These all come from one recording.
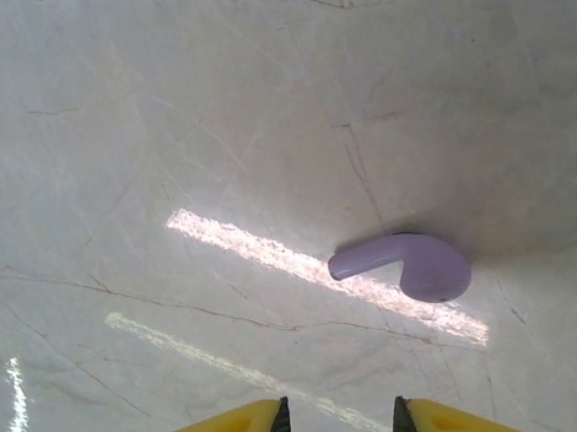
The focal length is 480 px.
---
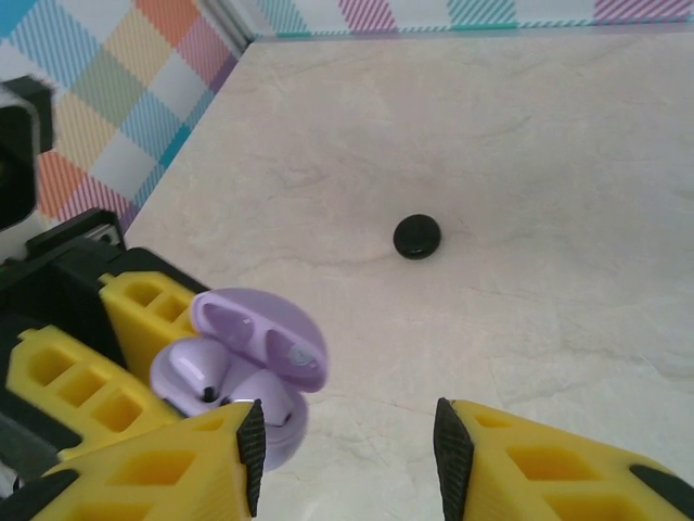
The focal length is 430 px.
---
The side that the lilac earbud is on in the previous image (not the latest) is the right.
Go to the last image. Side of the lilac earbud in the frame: left.
